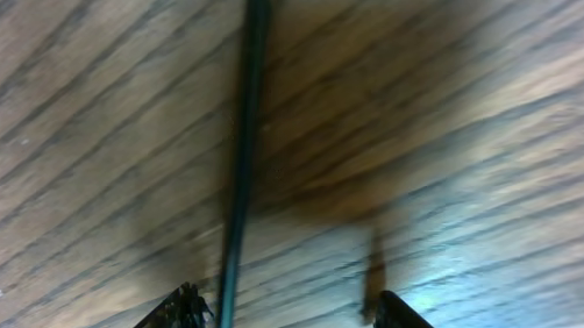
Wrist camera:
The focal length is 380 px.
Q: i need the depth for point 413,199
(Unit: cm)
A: Roughly 8.8 cm from the viewpoint.
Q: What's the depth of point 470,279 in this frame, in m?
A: Looks like 0.094 m.
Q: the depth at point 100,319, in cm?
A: That's 10.9 cm.
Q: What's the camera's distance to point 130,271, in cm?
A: Around 10.2 cm.
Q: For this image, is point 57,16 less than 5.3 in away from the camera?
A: yes
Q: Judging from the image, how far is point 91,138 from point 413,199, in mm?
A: Somewhere around 77 mm.
